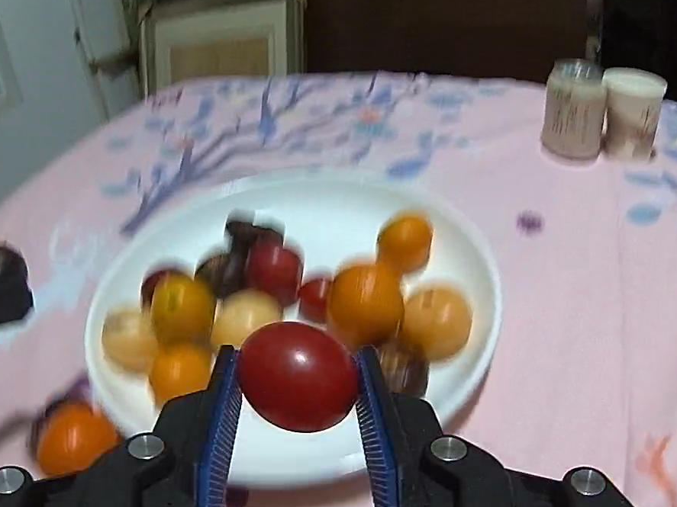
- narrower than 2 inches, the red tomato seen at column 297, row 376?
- yep
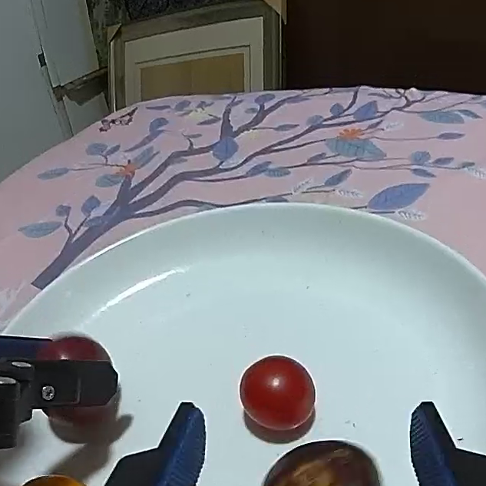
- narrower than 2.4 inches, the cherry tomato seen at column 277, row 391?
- yep
